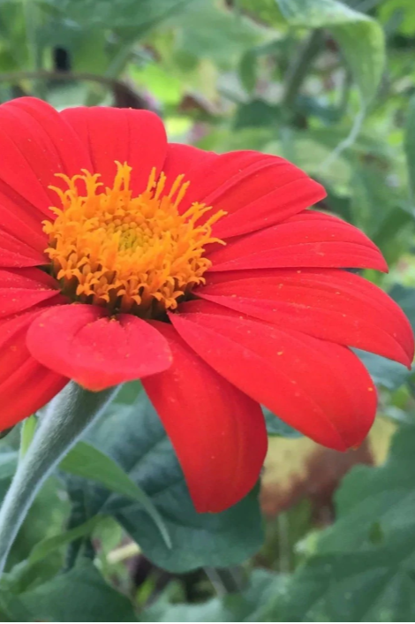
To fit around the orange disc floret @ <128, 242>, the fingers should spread 2.0 cm.
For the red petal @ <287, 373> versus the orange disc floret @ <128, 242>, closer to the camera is the red petal.
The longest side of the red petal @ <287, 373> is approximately 2.7 cm.
